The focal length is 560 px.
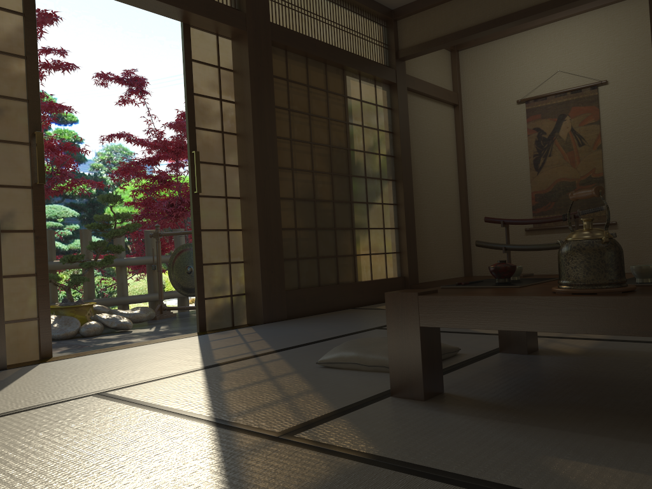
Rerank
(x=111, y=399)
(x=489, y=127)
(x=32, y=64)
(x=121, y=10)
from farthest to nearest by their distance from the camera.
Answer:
(x=121, y=10), (x=489, y=127), (x=32, y=64), (x=111, y=399)

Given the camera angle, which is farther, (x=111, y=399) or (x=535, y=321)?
(x=111, y=399)

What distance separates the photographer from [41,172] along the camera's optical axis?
3.22 meters

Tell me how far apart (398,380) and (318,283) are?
3027 mm

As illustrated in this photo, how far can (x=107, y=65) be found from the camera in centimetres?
1002

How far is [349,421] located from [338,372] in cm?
70

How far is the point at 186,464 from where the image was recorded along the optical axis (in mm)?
1370

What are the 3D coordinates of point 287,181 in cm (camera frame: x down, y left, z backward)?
(-52, 32, -467)

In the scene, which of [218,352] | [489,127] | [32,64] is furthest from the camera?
[489,127]

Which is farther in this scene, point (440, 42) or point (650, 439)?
point (440, 42)

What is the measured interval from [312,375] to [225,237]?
7.14 ft

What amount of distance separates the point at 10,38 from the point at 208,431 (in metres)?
2.73

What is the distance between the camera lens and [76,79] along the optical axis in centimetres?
970

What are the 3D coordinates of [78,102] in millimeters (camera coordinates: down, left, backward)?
(-2444, 4249, -9699)

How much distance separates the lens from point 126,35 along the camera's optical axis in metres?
10.2

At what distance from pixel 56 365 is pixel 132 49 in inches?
344

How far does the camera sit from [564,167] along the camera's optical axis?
6134 mm

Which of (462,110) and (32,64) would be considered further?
(462,110)

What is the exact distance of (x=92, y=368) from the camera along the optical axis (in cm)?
275

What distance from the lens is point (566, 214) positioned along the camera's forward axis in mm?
5356

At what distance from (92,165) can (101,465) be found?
929cm

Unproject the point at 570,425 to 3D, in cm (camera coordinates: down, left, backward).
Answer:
(48, -65, -149)

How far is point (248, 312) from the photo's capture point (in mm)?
4362
